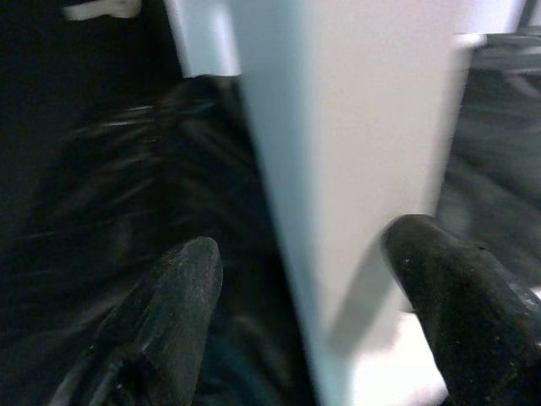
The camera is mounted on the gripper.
Camera-to-point at (490, 376) range?
Answer:
Close to 2.4 inches.
Camera-to-table at (355, 169) range?
Answer:
Close to 3.8 inches.
Camera-to-point at (377, 310) range?
Answer:
Close to 4.8 inches.
Camera-to-point at (379, 98) range?
Answer:
Close to 3.4 inches.
Camera-to-point at (502, 293) range?
Answer:
Close to 2.4 inches.
Camera-to-point at (503, 293) range?
Answer:
Close to 2.4 inches.
Find the depth of the point at (421, 55).
Answer:
3.2 inches, roughly.
Say the depth of the point at (435, 356).
Answer:
Estimated at 3.1 inches.
